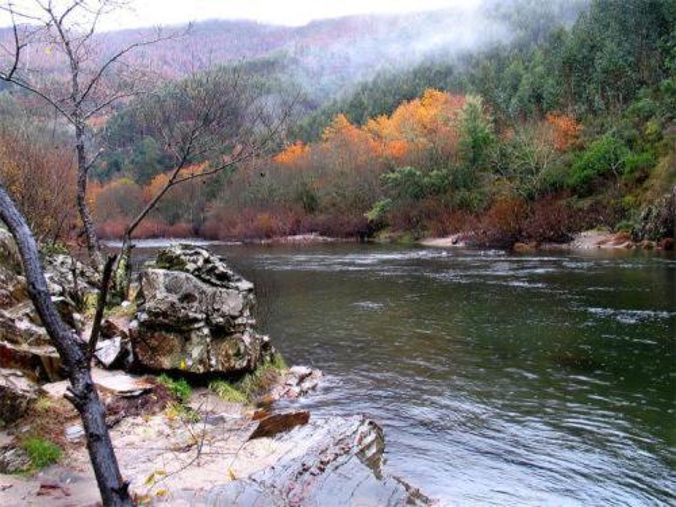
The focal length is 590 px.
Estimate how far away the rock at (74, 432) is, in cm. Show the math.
Edges: (64, 432), (84, 432)
Actual size ~ 22.1 cm
Apparent size = 84 - 64 = 20 px
Distance from the camera = focal length * actual size / apparent size = 590 * 22.1 / 20 = 652.0 cm
